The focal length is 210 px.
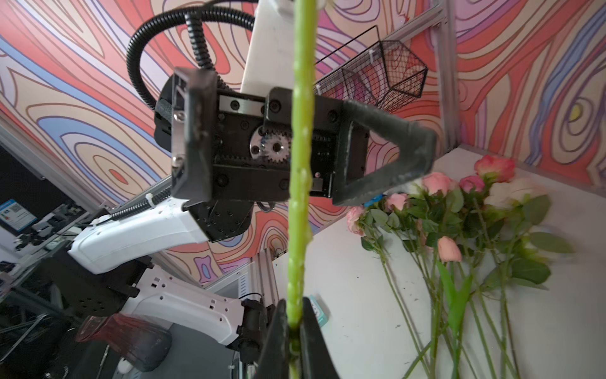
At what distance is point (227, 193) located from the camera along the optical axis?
132mm

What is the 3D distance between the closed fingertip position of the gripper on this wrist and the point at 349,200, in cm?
6.8

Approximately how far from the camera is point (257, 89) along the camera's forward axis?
14.4cm

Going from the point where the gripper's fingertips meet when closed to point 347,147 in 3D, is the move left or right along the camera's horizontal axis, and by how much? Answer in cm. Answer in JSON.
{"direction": "right", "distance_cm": 3.8}

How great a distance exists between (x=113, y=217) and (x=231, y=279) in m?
0.538

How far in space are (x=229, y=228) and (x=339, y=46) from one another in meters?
0.523

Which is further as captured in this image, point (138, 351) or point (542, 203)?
point (138, 351)

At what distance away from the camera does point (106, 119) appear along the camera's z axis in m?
0.503

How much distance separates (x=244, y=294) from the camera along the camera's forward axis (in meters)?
0.657

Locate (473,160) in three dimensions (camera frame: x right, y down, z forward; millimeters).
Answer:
(543, -79, 626)

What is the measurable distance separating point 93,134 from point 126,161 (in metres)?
0.084

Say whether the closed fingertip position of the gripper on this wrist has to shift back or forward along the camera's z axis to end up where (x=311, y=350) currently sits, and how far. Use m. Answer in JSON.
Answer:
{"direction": "back", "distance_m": 0.030}

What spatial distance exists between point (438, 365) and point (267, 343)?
1.468 feet

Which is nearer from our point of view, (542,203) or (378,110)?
(378,110)

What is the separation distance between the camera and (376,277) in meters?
0.509

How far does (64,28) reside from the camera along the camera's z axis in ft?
1.381

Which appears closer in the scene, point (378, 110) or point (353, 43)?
point (378, 110)

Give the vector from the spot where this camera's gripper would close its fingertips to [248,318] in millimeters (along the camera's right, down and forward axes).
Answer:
(-81, 191, 327)

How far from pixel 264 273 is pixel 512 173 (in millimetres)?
690

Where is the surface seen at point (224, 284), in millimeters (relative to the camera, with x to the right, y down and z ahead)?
(-230, 312, 737)

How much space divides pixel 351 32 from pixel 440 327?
0.630 metres

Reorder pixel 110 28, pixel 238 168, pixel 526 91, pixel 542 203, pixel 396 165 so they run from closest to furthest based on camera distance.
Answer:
pixel 396 165 → pixel 238 168 → pixel 542 203 → pixel 110 28 → pixel 526 91

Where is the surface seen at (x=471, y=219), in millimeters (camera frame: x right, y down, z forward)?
(402, 64, 469)

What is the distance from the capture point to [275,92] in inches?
5.32

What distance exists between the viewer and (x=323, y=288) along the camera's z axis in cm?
55.3

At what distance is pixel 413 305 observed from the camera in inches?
17.03

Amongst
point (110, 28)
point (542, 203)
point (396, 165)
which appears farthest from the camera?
point (110, 28)
